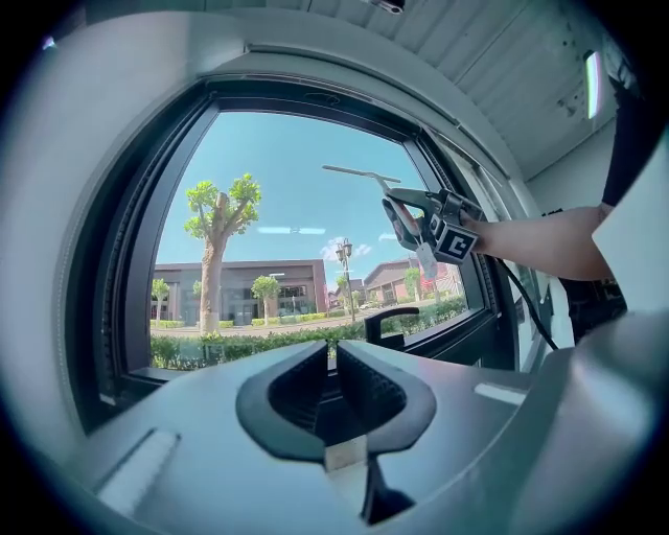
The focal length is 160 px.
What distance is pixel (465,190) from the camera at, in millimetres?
404 millimetres
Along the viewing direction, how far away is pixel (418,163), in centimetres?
51.0 centimetres
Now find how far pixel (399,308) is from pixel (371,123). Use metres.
0.613 metres
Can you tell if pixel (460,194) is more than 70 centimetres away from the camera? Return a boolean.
false
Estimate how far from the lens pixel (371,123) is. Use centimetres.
44.8 centimetres
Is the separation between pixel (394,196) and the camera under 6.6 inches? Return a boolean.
false
